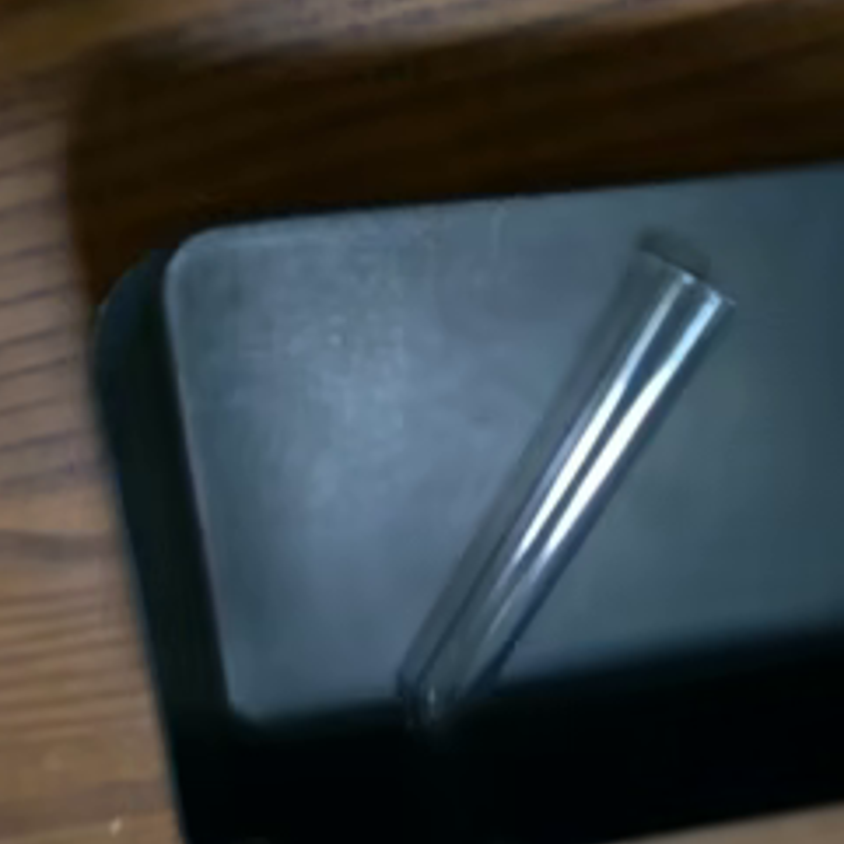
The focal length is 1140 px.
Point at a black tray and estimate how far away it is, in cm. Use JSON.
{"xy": [810, 639], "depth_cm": 25.7}
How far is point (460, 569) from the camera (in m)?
0.236
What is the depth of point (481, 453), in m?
0.226
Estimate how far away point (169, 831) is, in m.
0.256
